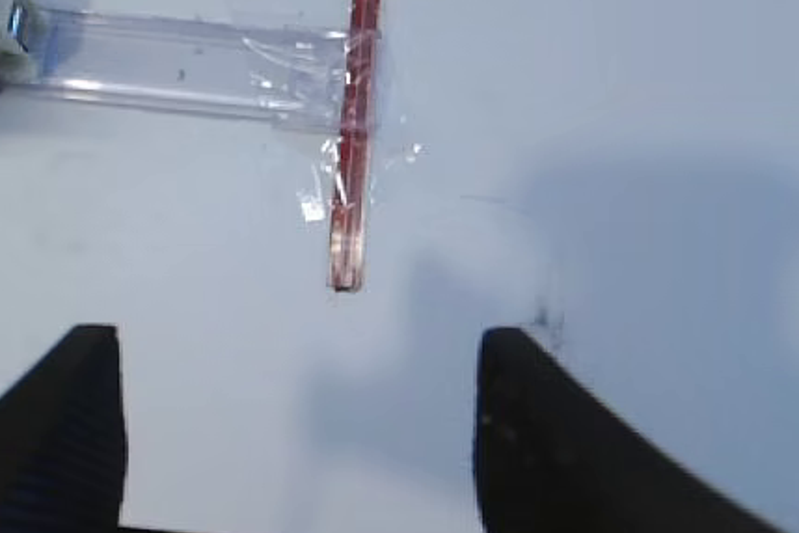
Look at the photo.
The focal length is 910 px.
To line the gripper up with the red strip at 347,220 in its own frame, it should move 0.7 inches to the right and 2.7 inches down.
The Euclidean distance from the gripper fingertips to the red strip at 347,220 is 7.9 inches.
